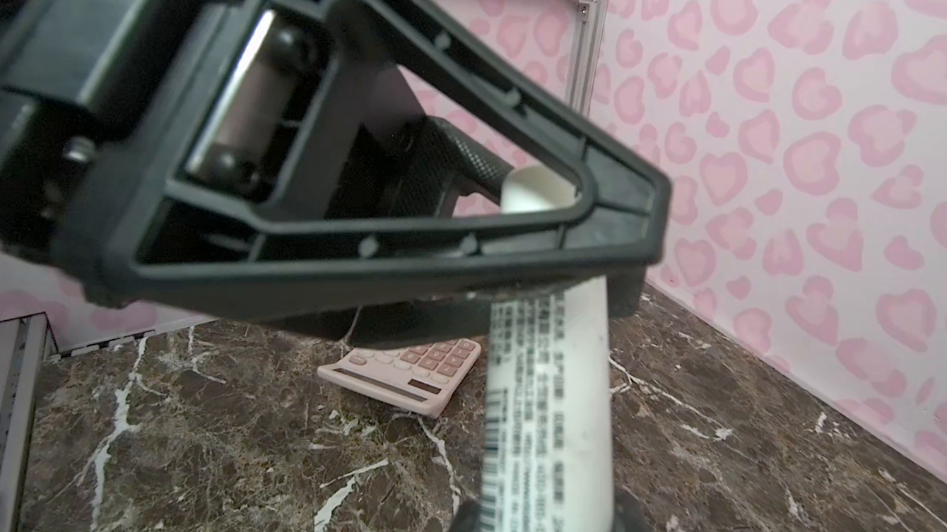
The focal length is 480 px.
<question>How far does the TCP still need to travel forward to reach the level of the pink calculator near x=405, y=371 in centimeters? Just the number.</question>
<answer>30.7</answer>
<question>is the pink calculator near x=405, y=371 left of the jaws</question>
<answer>yes</answer>
